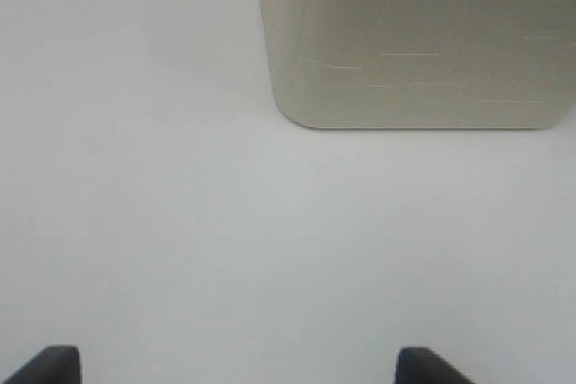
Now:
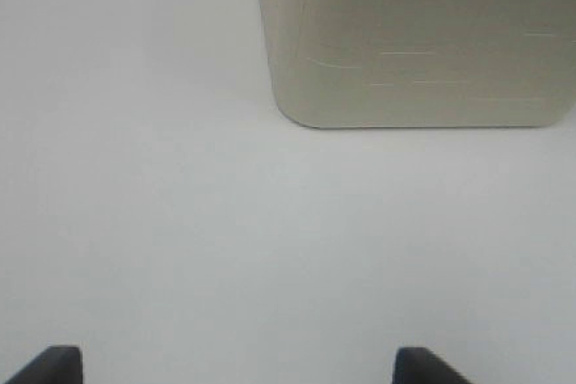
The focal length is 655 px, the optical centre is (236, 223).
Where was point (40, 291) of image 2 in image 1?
[38, 290]
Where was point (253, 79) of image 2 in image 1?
[254, 80]
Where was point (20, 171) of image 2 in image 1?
[20, 170]
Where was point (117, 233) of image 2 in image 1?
[116, 233]
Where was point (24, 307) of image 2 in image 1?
[23, 306]
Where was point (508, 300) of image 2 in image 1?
[506, 302]
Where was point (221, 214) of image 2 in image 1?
[220, 214]
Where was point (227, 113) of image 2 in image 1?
[227, 114]
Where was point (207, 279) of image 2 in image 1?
[206, 279]
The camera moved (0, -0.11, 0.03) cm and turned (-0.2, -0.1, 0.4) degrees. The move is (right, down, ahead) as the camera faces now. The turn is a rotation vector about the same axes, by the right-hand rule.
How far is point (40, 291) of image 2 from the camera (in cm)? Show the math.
In image 1: (38, 290)
Lens distortion: small
Corrected for the turn = (38, 290) rotated by (0.2, 0.1, -0.4) degrees = (40, 289)
Disparity in y = 289 - 291 = -2 px, too small to triangulate
Estimated depth ≈ 34.2 cm
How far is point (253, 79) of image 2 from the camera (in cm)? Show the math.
In image 1: (254, 80)
Lens distortion: small
Corrected for the turn = (254, 80) rotated by (0.2, 0.1, -0.4) degrees = (254, 77)
Disparity in y = 77 - 79 = -2 px, too small to triangulate
Estimated depth ≈ 43.1 cm
